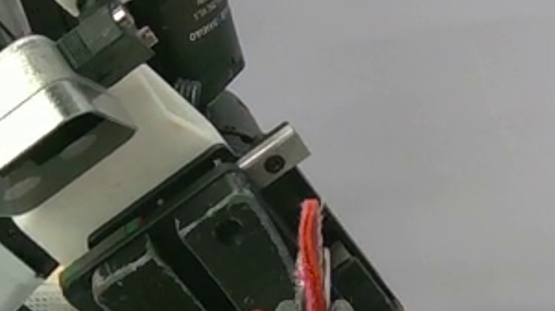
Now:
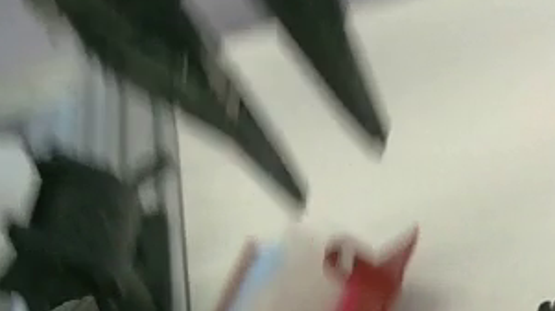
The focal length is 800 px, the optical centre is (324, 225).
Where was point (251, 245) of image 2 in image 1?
out of view
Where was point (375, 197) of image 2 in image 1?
out of view
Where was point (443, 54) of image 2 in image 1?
out of view
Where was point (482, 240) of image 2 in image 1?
out of view
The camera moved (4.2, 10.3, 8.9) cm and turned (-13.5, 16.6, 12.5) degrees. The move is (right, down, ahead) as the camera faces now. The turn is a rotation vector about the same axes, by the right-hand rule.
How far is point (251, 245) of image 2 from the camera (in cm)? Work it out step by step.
In image 1: out of view, so can't triangulate
Estimated depth ≈ 56.5 cm
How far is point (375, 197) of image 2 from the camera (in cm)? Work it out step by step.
In image 1: out of view, so can't triangulate
Estimated depth ≈ 56.8 cm
